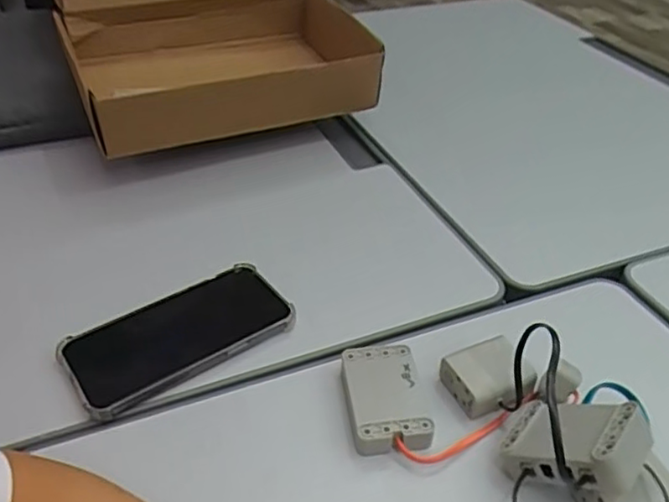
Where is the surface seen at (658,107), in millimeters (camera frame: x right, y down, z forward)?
(579, -255, 1131)

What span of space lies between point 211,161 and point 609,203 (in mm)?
817

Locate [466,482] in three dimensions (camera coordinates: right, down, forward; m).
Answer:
(0.082, 0.144, 0.395)

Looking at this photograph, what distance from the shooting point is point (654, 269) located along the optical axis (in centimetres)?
55.6

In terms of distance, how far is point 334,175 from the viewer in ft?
2.088

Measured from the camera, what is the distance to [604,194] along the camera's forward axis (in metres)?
1.173

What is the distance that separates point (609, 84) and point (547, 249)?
1.071ft

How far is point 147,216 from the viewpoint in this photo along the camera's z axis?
62.5 centimetres

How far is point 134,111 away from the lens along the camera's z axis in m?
0.610

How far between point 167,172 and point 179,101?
0.094 metres

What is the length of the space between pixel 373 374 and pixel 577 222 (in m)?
0.894

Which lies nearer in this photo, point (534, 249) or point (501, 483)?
point (501, 483)

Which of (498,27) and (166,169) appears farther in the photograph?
(498,27)

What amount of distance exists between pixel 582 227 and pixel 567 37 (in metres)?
0.357

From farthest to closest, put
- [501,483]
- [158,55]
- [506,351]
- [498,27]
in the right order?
[498,27] → [158,55] → [506,351] → [501,483]

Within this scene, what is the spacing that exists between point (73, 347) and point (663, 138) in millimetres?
1072

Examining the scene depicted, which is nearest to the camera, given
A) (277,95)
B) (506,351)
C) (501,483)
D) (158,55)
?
(501,483)

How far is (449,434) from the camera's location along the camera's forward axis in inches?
16.40

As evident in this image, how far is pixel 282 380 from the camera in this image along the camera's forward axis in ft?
1.493

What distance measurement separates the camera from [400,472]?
1.311 feet

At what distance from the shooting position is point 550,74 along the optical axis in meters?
1.085

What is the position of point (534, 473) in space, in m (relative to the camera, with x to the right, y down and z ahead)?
(0.119, 0.132, 0.378)

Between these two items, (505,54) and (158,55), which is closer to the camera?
(158,55)
